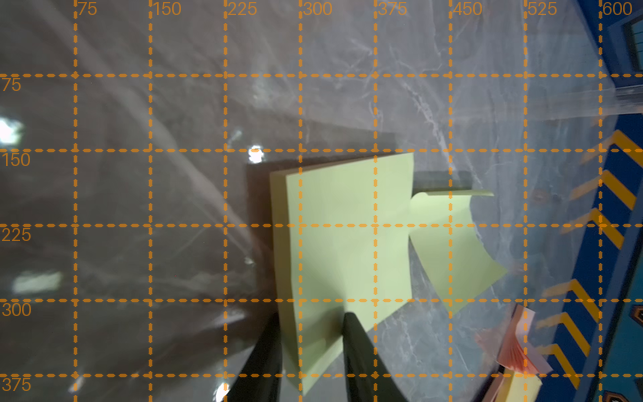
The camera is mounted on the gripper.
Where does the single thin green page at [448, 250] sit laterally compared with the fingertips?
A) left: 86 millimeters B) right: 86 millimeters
B
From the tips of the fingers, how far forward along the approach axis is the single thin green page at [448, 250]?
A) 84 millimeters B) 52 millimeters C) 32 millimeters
B
